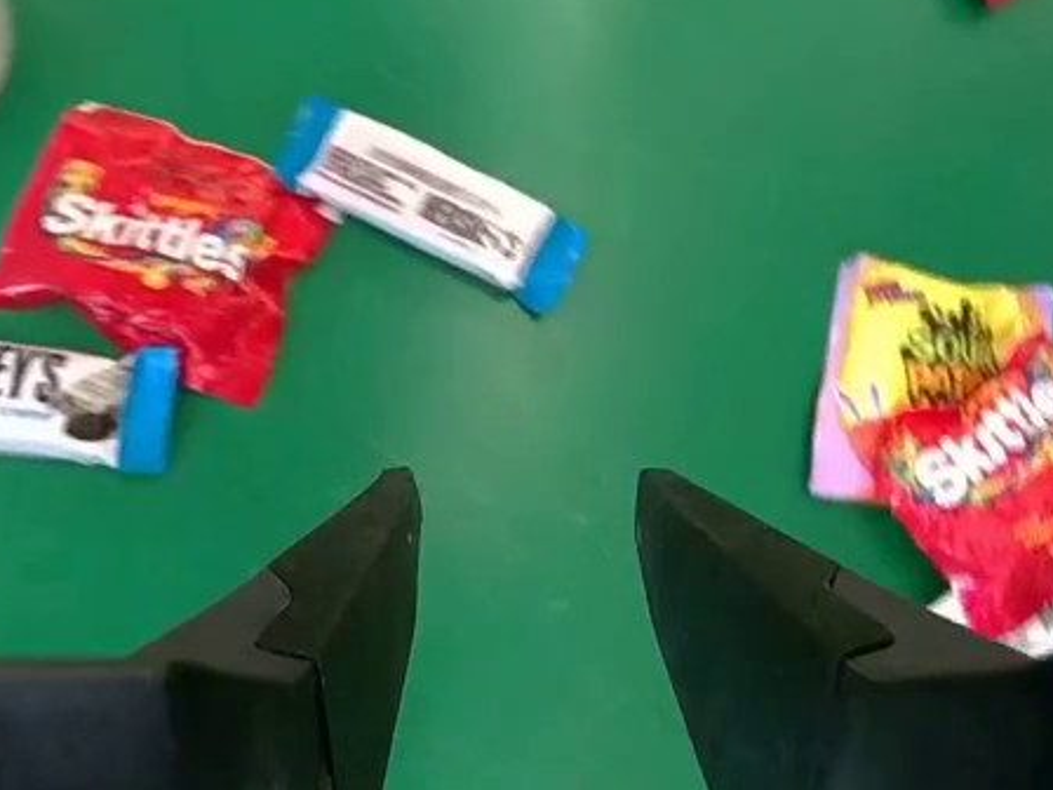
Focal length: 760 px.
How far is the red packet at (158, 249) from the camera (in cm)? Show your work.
Real size ≈ 7.9 cm
Edges: (24, 194), (284, 302)
Apparent size = √((284 − 24)² + (302 − 194)²) = 282 px
Distance from the camera = focal length × real size / apparent size = 760 × 7.9 / 282 = 21.3 cm
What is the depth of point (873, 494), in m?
0.227
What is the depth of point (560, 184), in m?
0.244
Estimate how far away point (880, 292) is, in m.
0.239
